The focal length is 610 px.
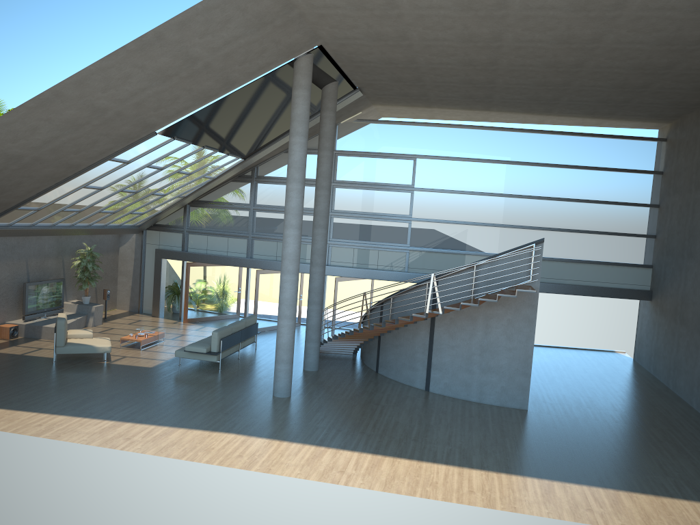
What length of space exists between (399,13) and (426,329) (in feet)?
22.3

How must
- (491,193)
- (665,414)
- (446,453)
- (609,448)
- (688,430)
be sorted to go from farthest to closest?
(491,193) > (665,414) > (688,430) > (609,448) > (446,453)

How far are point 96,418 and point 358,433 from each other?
4554 mm

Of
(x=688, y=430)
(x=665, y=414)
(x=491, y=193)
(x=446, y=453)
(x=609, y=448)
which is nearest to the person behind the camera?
(x=446, y=453)

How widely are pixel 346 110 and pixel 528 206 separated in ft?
19.8

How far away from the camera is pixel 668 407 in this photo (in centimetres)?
1375

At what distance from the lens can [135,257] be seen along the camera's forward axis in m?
20.8

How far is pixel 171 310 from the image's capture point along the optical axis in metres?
21.9

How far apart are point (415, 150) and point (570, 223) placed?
508 centimetres

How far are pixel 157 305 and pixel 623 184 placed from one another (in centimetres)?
1509

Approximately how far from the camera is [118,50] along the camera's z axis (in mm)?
8903

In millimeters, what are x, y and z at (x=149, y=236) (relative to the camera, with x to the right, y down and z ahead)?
(-6804, -892, 20557)

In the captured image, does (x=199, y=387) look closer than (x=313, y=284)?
Yes

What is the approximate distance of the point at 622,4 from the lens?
8.76m

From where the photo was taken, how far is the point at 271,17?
992cm

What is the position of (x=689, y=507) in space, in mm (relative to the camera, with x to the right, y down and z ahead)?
(4848, 3500, 8659)

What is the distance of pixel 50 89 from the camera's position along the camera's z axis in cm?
916

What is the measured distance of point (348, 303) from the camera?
18755 mm

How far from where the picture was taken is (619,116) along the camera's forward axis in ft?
55.5

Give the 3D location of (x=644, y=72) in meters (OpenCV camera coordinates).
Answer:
(5.94, -3.84, 12.24)

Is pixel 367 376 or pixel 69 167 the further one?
pixel 367 376

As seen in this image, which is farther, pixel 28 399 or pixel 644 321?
pixel 644 321

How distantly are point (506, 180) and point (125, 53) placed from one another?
11.9 meters
